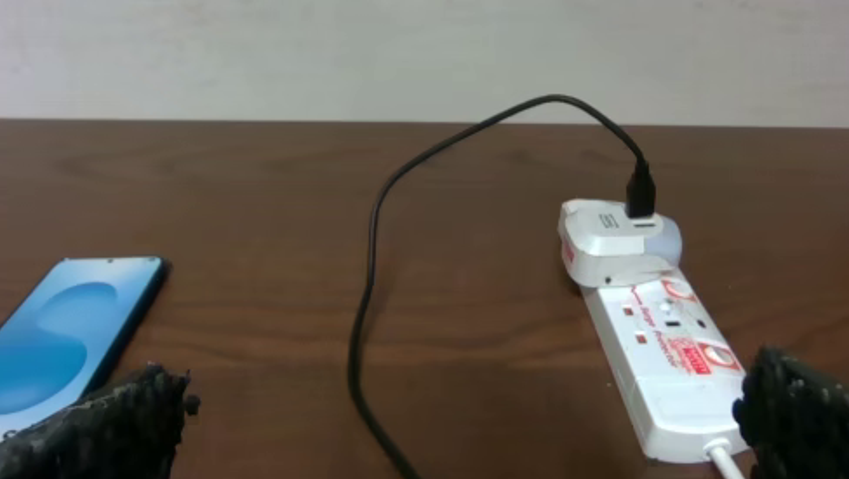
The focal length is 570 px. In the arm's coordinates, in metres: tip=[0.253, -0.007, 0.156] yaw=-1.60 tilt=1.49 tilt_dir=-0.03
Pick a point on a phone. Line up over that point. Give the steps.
Phone: pixel (47, 356)
Going straight down, the gripper lands: below the image
Offset right in the image ≈ -0.224 m
Offset up in the image ≈ 0.165 m
Image right, in the arm's axes = (cos(yaw), sin(yaw)) = (cos(-1.60), sin(-1.60)) = (-0.029, -1.000)
Image up, in the arm's axes = (-sin(yaw), cos(yaw)) = (1.000, -0.029)
Move = offset right × image right + offset up × image up = -0.224 × (-0.029, -1.000) + 0.165 × (1.000, -0.029) = (0.171, 0.219) m
New position = tip + move = (0.253, -0.007) + (0.171, 0.219) = (0.424, 0.212) m
Length of the move = √(0.171² + 0.219²) = 0.278 m
Lined up to begin with (within 0.02 m)? 0.278 ≥ 0.02, so no
